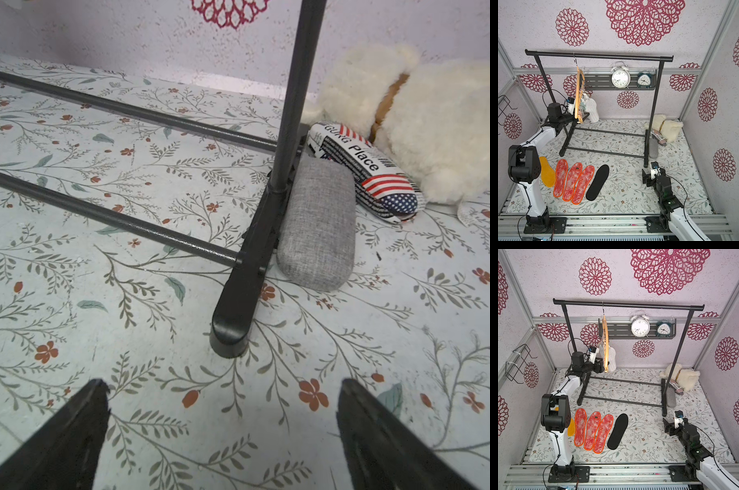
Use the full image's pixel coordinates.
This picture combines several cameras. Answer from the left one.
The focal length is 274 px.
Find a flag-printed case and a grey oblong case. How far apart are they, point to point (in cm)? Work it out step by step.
Flag-printed case: pixel (368, 173), depth ≈ 29.2 cm
Grey oblong case: pixel (317, 225), depth ≈ 23.1 cm
Gap in the image plane ≈ 9.3 cm
Depth gap = 29.2 − 23.1 = 6.1 cm
Distance = √(gap in the image plane² + depth gap²) = √(9.3² + 6.1²) = 11.1 cm
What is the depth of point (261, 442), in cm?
16.3
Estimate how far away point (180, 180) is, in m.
0.319
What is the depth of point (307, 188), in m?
0.262
